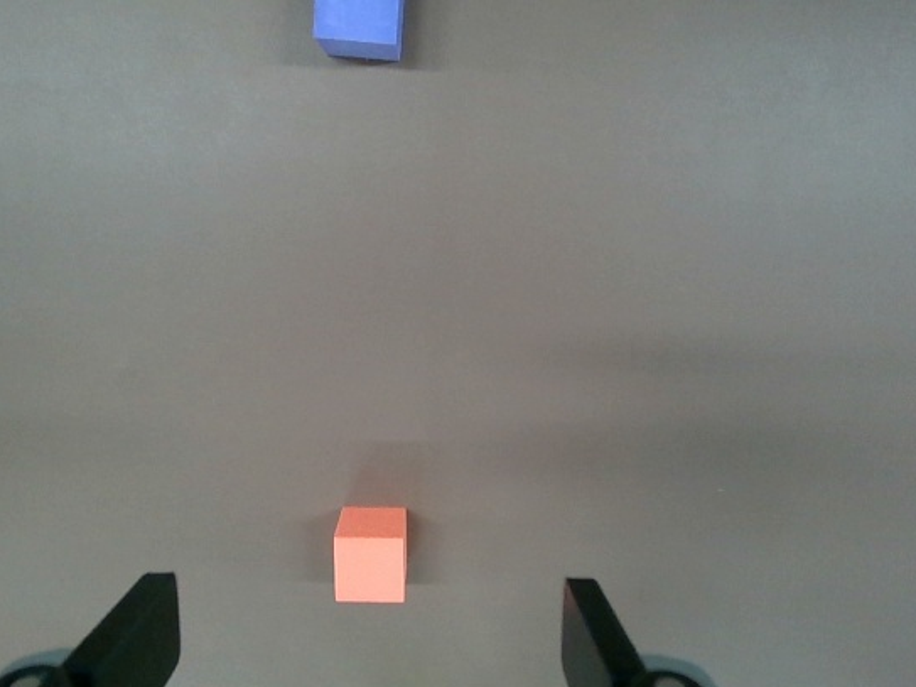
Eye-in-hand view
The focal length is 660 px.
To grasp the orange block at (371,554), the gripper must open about 0.06m.
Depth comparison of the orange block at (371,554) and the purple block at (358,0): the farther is the orange block.
